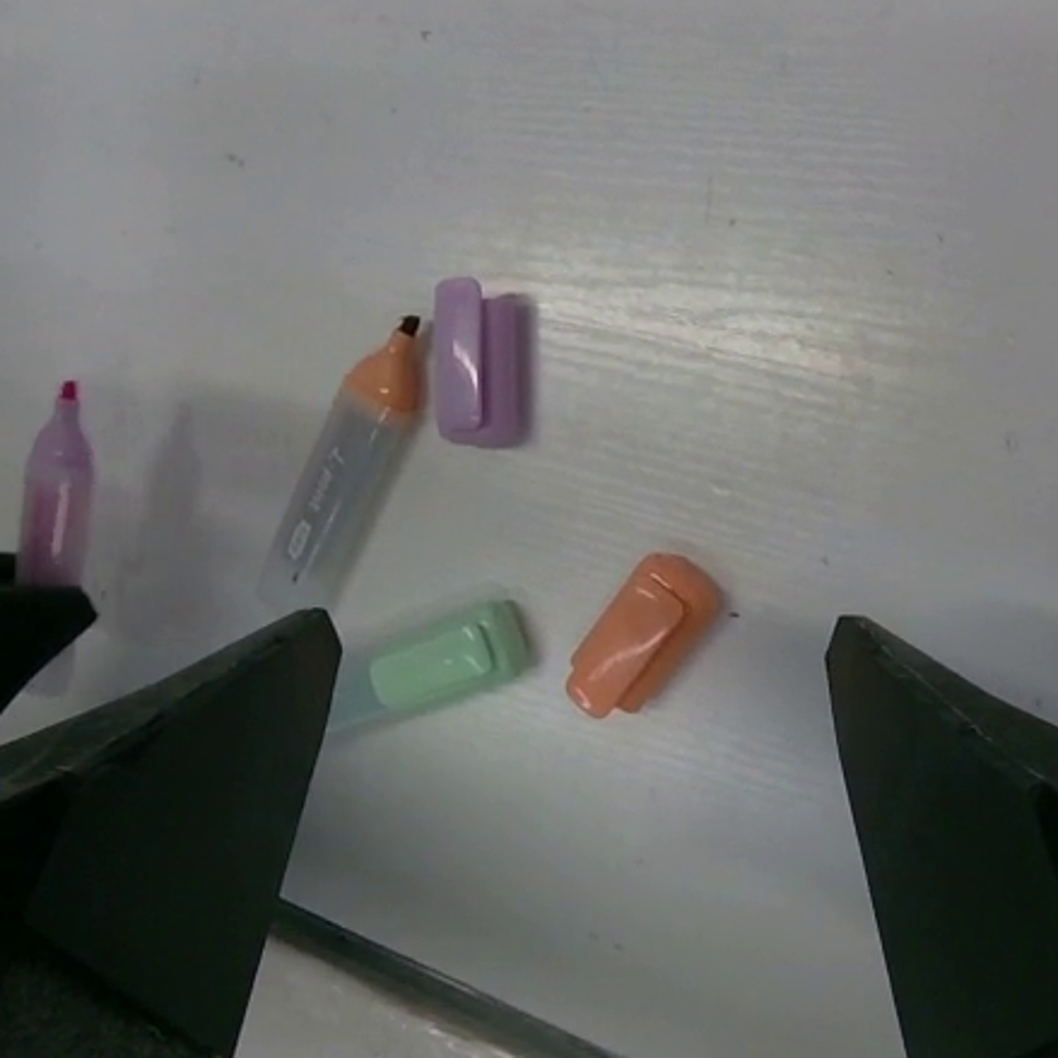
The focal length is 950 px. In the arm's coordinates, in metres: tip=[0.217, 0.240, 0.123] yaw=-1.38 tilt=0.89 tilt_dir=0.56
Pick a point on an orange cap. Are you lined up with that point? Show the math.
Orange cap: at (644, 637)
Where the gripper would land, going straight down: (763, 569)
Gap right in the picture ≈ -0.027 m
Gap up in the picture ≈ -0.017 m
Picture right, in the arm's axes = (cos(yaw), sin(yaw)) = (cos(-1.38), sin(-1.38)) = (0.190, -0.982)
Picture up, in the arm's axes = (-sin(yaw), cos(yaw)) = (0.982, 0.190)
Move = gap right · picture right + gap up · picture up = -0.027 · (0.190, -0.982) + (-0.017) · (0.982, 0.190) = (-0.022, 0.023) m
New position = tip + move = (0.217, 0.240) + (-0.022, 0.023) = (0.195, 0.263) m
Distance to move = √((-0.022)² + 0.023²) = 0.032 m
Lined up (within 0.02 m)? 0.032 ≥ 0.02, so no
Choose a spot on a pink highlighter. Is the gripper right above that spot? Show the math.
Pink highlighter: at (59, 468)
Where the gripper would land, going straight down: (763, 569)
Gap right in the picture ≈ -0.225 m
Gap up in the picture ≈ 0.025 m
Picture right, in the arm's axes = (cos(yaw), sin(yaw)) = (cos(-1.38), sin(-1.38)) = (0.190, -0.982)
Picture up, in the arm's axes = (-sin(yaw), cos(yaw)) = (0.982, 0.190)
Move = gap right · picture right + gap up · picture up = -0.225 · (0.190, -0.982) + 0.025 · (0.982, 0.190) = (-0.018, 0.226) m
New position = tip + move = (0.217, 0.240) + (-0.018, 0.226) = (0.199, 0.466) m
Distance to move = √((-0.018)² + 0.226²) = 0.227 m
Lined up (within 0.02 m)? 0.227 ≥ 0.02, so no
